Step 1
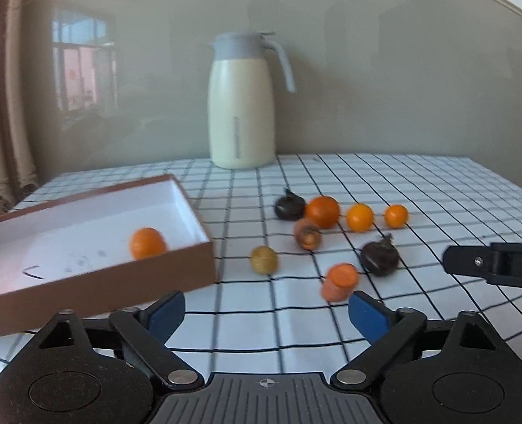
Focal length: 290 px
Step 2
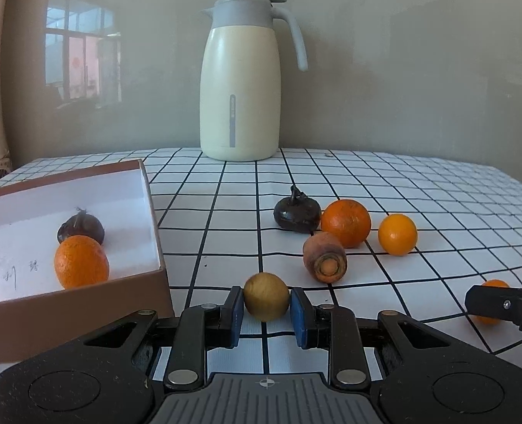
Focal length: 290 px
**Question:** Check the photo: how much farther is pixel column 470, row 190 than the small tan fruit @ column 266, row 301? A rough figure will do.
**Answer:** 0.24 metres

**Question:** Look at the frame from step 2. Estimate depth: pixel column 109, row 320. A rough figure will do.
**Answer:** 0.12 metres

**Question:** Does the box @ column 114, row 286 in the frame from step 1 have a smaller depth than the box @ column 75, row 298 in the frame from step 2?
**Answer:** no

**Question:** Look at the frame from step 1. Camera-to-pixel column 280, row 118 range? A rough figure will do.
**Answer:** 0.63 metres

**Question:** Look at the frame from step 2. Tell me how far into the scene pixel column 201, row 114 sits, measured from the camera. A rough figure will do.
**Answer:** 0.43 metres

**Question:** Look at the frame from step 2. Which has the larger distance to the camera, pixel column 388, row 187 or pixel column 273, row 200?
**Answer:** pixel column 388, row 187

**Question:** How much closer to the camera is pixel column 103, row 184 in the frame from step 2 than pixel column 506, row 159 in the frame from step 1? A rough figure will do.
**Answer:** 0.41 metres

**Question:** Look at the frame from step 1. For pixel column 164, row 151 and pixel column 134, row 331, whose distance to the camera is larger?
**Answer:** pixel column 164, row 151

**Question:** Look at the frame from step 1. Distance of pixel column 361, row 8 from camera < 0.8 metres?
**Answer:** yes

